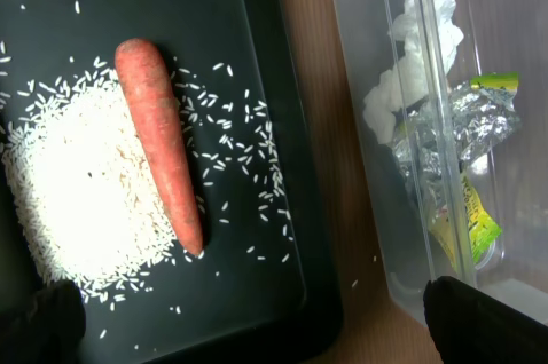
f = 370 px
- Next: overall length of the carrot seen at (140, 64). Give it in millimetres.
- About 137mm.
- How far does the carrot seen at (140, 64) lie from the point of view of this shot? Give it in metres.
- About 0.215m.
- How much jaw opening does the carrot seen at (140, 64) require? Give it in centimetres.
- About 2.2cm.
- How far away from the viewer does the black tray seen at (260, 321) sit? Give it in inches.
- About 10.5in.
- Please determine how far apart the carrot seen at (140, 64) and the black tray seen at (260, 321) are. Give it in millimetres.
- About 192mm.
